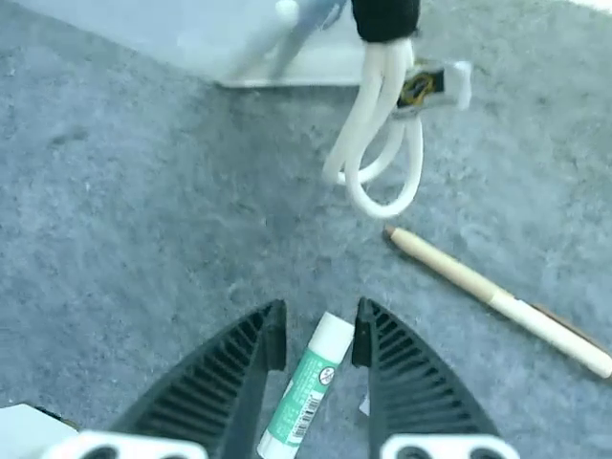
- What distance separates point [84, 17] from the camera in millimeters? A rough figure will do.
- 323 mm
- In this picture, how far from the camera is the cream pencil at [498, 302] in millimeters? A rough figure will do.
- 226 mm
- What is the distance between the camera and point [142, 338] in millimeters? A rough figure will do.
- 258 mm
